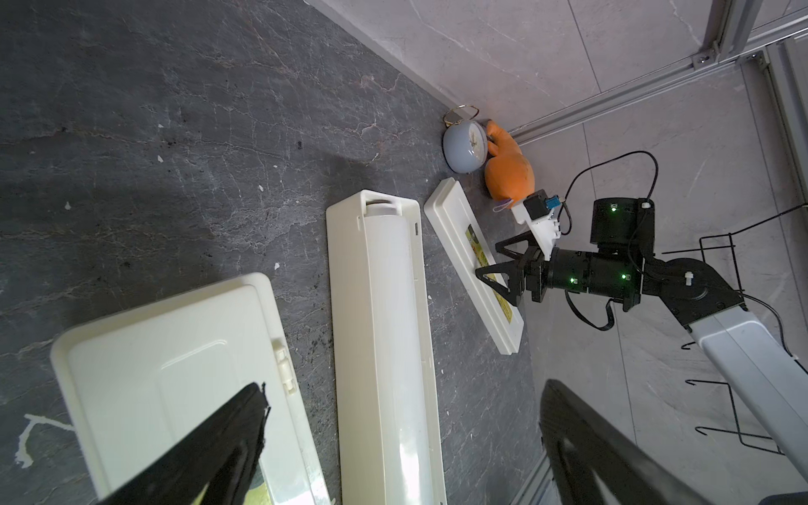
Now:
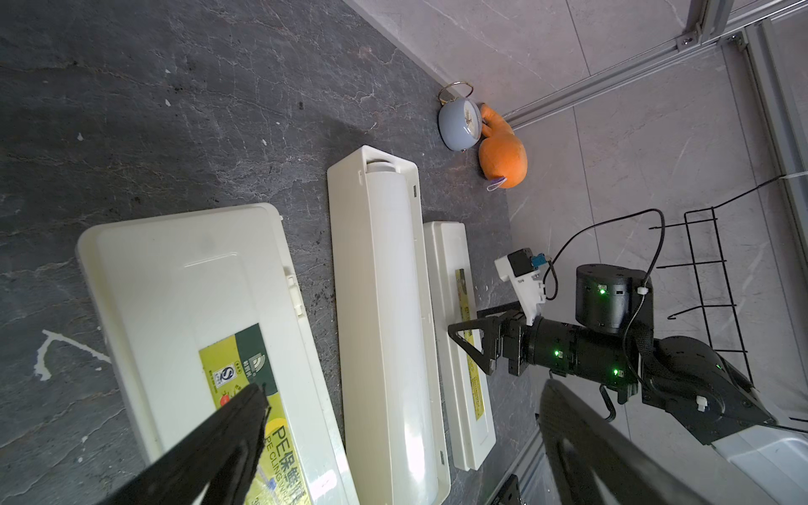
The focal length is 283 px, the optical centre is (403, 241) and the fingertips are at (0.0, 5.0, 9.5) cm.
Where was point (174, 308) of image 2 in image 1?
[151, 413]
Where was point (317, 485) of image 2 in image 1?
out of view
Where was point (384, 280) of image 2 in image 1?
[383, 331]
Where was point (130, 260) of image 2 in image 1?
[105, 370]
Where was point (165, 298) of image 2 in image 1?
[142, 404]
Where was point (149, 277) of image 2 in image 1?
[125, 384]
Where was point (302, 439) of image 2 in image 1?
out of view
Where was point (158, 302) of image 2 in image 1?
[134, 410]
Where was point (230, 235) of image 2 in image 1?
[214, 323]
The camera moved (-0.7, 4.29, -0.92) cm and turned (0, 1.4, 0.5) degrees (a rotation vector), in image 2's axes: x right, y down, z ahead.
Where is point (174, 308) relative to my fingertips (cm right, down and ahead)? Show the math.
In image 1: (151, 413)
Lens distortion: small
Without the rotation = (151, 413) rotated by (0, -1.4, -0.5) degrees = (140, 419)
Shift in y = 419 - 308 = 111 px
Pixels from centre = 419 - 241 = 178 px
Depth = (focal length × move down - pixels from centre × move ahead) / shift = (283 × 4.29 - 178 × (-0.92)) / 111 = (1214.07 - (-163.76)) / 111 = 1377.83 / 111 = 12.4 cm
Right of the camera ≈ -10.1 cm
Down from the camera ≈ 2.7 cm
From the fingertips = (right, down, depth) - fingertips = (-10.1, 2.7, 12.4) - (0.0, 5.0, 9.5) = (-10.1, -2.3, 2.9) cm
Would the fingertips close on that exact spot? no
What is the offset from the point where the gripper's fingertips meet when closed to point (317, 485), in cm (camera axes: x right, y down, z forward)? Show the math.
In image 1: out of view, so can't triangulate
Estimated depth ≈ 17.1 cm
Right of the camera ≈ -5.2 cm
Down from the camera ≈ 13.8 cm
From the fingertips = (right, down, depth) - fingertips = (-5.2, 13.8, 17.1) - (0.0, 5.0, 9.5) = (-5.2, 8.8, 7.6) cm
Would the fingertips close on that exact spot? no
